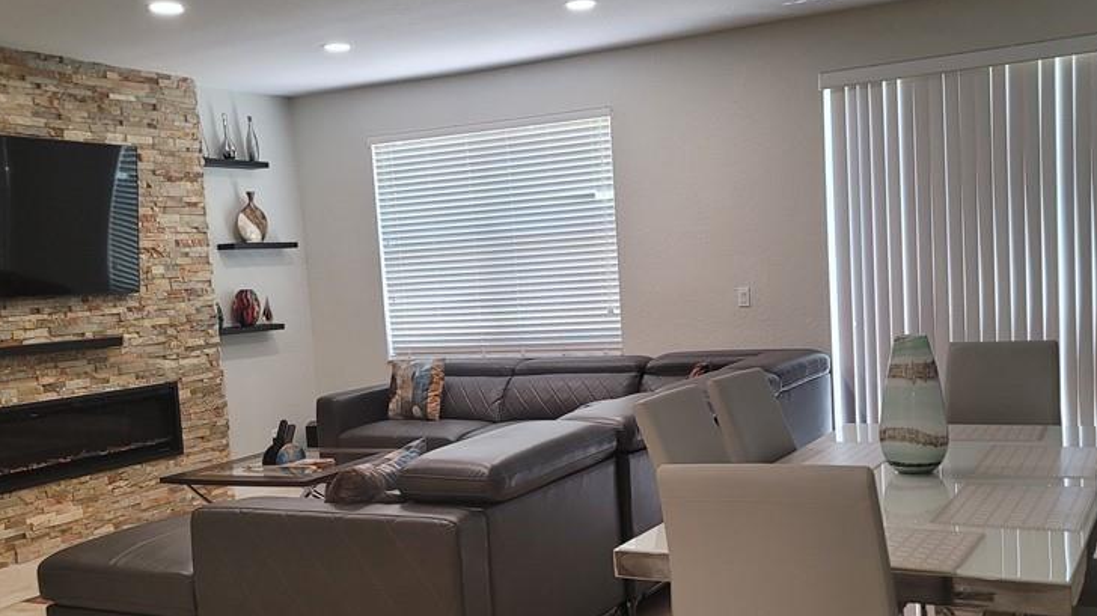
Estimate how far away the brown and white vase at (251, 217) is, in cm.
746.5
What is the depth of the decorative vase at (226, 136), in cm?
724.1
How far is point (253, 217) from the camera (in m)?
7.40
